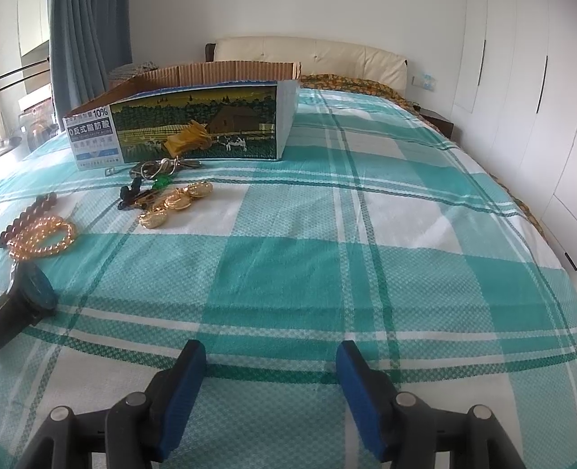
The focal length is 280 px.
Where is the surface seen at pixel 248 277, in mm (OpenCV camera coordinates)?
(-23, 25, 156)

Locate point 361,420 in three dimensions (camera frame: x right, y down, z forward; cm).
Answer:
(2.5, 5.9, 7.2)

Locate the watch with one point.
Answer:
(18, 307)

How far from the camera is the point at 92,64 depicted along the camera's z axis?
4.223 ft

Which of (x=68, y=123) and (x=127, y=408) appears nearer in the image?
(x=127, y=408)

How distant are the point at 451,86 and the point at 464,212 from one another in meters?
2.883

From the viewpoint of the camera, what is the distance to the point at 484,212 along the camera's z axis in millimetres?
240

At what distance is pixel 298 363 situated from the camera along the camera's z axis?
4.56 inches

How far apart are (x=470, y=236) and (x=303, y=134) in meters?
0.248

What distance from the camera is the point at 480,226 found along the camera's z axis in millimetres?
218

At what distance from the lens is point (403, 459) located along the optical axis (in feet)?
0.147

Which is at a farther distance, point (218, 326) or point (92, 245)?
point (92, 245)

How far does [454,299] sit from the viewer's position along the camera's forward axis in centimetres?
14.9

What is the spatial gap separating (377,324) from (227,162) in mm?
217

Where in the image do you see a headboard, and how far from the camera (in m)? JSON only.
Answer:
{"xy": [310, 58], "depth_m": 1.983}

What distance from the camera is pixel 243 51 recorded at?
6.427ft

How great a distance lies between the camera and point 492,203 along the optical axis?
25.9 centimetres

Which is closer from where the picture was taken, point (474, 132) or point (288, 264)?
point (288, 264)

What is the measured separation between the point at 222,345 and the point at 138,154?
0.856ft
